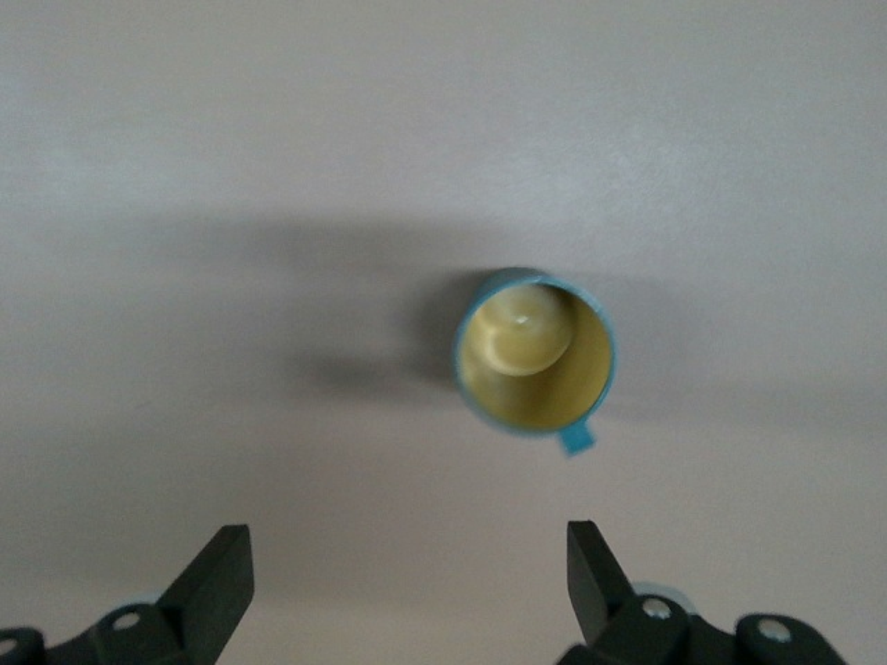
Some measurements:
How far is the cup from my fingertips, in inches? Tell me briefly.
Something like 8.6 in.

